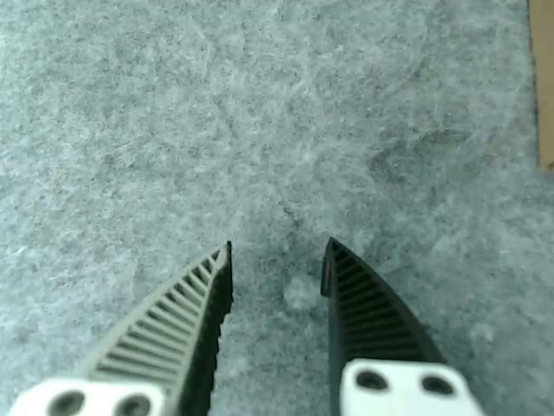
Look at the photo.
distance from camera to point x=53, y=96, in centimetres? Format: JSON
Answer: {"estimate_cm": 15.9}
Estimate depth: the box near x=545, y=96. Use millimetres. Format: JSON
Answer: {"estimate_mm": 148}
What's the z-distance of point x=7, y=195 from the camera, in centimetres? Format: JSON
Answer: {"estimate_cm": 15.1}
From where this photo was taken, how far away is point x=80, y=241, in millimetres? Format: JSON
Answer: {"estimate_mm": 146}
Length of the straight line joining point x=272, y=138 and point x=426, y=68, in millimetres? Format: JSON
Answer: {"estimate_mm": 67}
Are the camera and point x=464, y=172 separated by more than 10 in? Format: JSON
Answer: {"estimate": false}
